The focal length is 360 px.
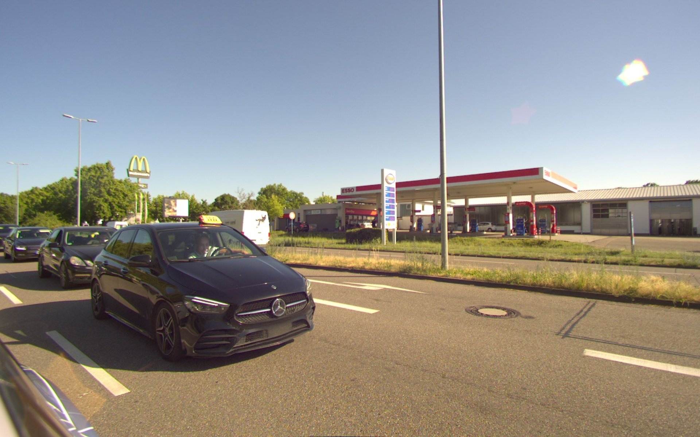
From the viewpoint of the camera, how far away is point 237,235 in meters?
5.63

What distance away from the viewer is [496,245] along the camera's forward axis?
29351mm

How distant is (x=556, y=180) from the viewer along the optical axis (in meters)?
34.5

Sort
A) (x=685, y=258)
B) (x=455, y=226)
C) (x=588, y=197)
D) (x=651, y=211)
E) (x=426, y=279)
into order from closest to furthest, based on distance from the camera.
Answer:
(x=426, y=279), (x=685, y=258), (x=651, y=211), (x=588, y=197), (x=455, y=226)

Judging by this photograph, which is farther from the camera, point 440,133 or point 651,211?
point 651,211

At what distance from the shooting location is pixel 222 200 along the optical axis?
7261 centimetres

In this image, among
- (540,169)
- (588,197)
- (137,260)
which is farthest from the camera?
(588,197)

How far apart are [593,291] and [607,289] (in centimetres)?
28

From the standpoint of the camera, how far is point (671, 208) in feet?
141

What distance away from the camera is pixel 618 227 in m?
46.2

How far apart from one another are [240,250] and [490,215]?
5619 centimetres

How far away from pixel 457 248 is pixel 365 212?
33.3 m

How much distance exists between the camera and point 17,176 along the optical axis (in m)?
51.1

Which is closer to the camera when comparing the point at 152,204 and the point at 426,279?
the point at 426,279

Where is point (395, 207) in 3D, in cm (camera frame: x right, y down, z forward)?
(453, -83, 3236)

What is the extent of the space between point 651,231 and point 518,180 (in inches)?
1000

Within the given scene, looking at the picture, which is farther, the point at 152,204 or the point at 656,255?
the point at 152,204

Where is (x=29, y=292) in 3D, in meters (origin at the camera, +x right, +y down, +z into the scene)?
(-7.23, 1.67, 8.34)

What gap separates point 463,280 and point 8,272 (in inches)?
577

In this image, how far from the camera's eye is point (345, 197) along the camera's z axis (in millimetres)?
54208

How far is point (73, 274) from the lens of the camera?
8.23 m

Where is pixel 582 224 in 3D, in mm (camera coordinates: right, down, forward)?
(31643, 956, 48500)

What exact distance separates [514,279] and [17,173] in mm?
66059
